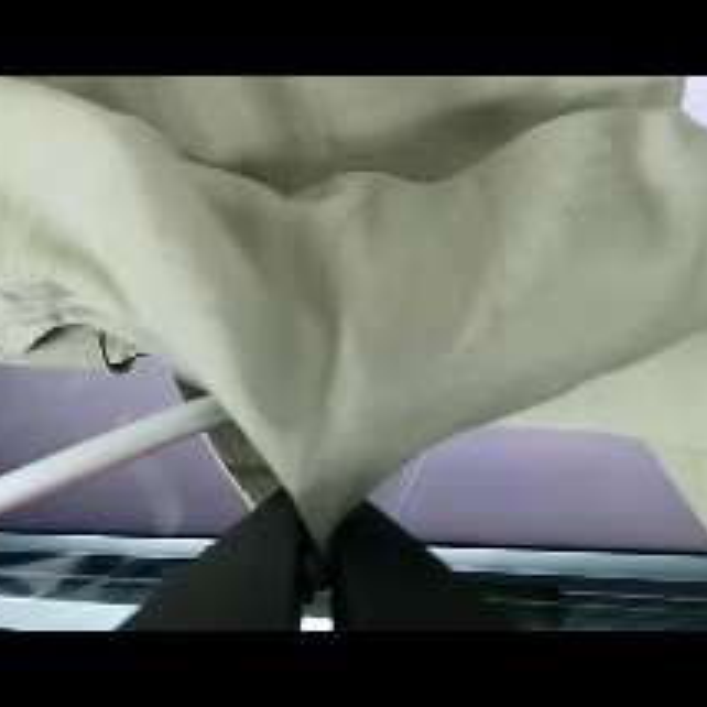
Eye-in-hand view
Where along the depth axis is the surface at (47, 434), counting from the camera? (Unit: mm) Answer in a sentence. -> That's 404 millimetres.
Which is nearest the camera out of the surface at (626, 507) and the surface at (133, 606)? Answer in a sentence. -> The surface at (626, 507) is closest.
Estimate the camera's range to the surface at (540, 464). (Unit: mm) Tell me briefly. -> Depth: 336 millimetres.
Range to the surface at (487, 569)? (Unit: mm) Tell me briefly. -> Roughly 361 millimetres from the viewpoint.
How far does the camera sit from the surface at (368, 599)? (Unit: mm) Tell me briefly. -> About 108 millimetres from the camera.
